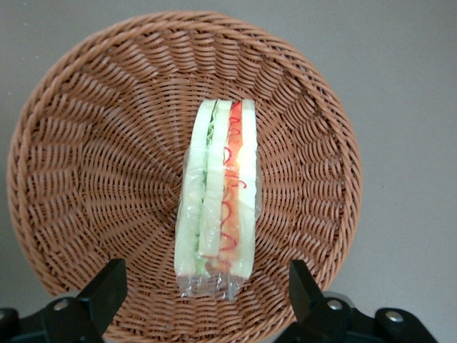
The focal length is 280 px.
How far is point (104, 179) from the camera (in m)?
0.26
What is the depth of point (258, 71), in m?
0.24
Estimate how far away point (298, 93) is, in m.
0.23
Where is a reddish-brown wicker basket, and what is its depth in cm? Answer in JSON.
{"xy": [92, 165], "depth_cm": 26.2}
